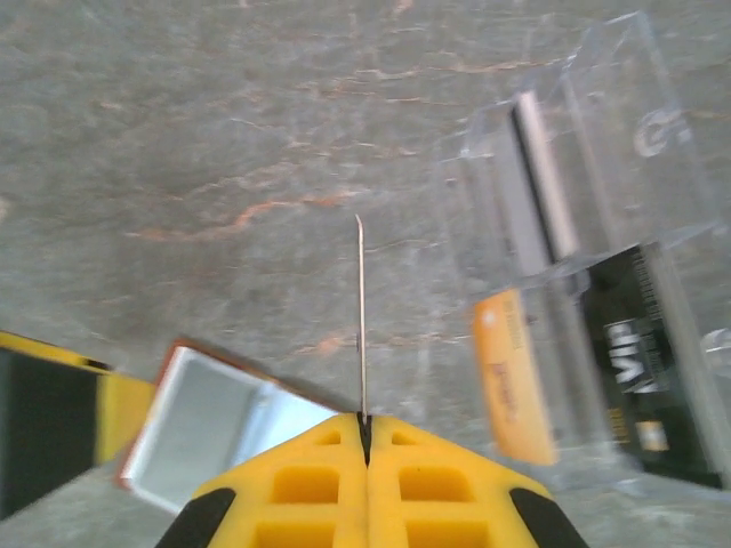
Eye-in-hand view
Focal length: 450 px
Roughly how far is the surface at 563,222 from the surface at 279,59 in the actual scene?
My estimate is 26 cm.
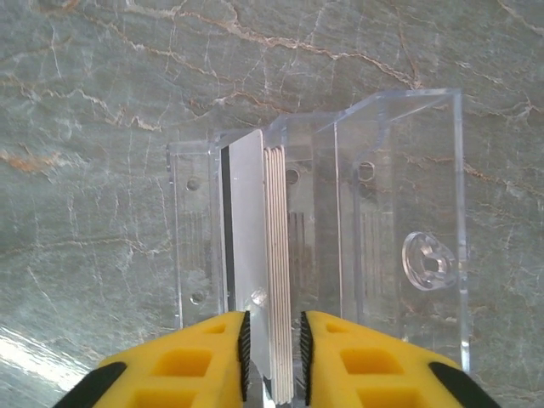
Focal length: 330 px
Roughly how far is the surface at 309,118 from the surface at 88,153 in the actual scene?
My estimate is 12 cm.
